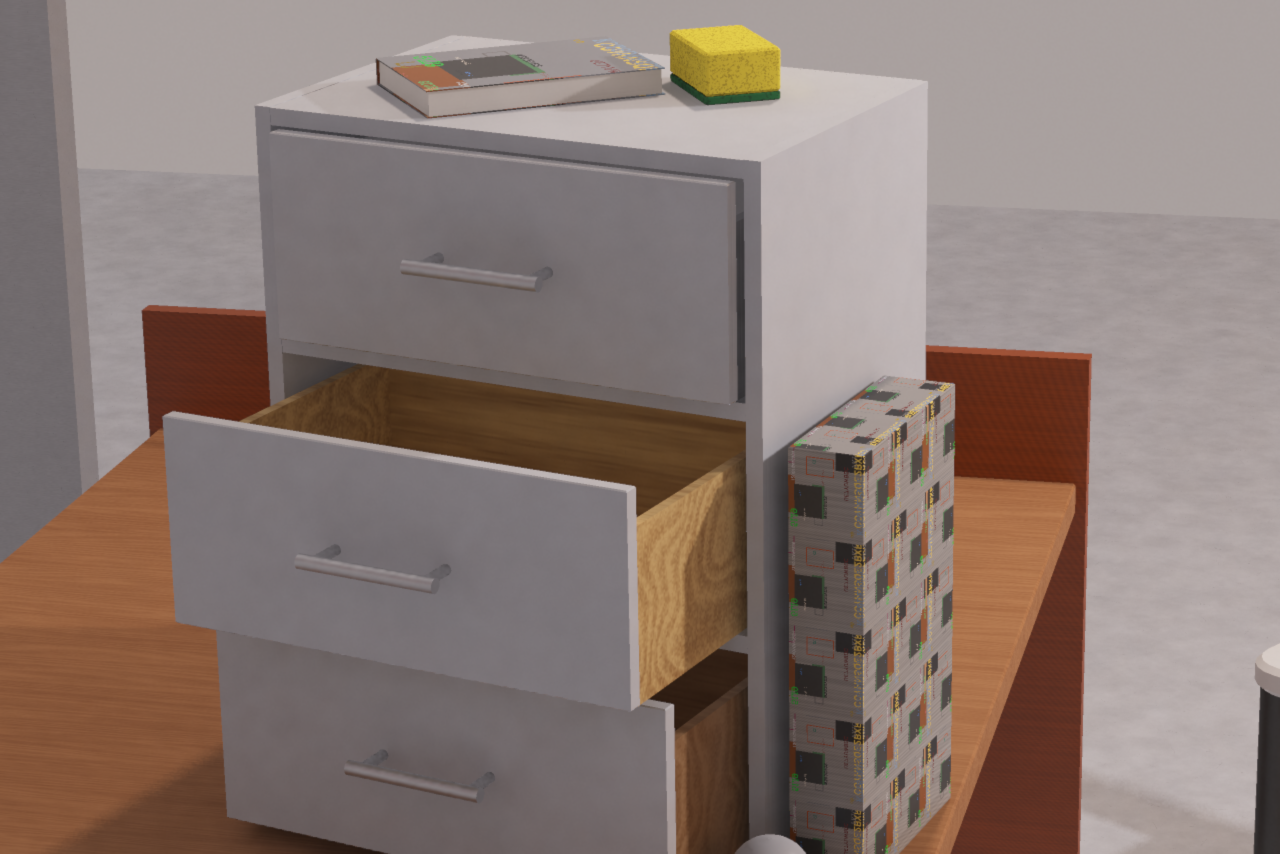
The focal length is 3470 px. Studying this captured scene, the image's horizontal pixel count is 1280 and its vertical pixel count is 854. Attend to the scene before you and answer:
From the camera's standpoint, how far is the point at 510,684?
2318 mm

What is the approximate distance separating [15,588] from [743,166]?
101.0 cm

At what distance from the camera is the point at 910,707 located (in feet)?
8.119

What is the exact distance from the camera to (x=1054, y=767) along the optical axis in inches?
131.78

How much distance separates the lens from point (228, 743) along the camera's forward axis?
2.516 meters

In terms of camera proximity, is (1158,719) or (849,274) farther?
(1158,719)

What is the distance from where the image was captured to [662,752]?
7.650 feet

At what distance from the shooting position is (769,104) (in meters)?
2.455

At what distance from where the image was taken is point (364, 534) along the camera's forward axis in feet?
7.684

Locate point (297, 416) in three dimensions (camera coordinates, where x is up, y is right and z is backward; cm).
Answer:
(0.8, -25.0, -252.9)

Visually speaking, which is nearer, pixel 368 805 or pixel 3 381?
pixel 368 805

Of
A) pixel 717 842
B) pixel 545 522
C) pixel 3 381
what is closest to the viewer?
pixel 545 522

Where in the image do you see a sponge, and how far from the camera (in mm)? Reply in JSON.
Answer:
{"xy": [725, 65], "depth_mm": 2449}

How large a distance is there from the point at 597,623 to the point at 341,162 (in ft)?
1.320

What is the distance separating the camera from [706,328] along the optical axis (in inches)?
91.95

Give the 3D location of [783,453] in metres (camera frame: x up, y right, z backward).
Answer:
(-0.018, 0.099, -2.385)

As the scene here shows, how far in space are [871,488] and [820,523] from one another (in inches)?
1.67

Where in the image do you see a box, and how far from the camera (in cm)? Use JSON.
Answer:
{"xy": [871, 619], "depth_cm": 238.0}

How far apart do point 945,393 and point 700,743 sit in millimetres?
309
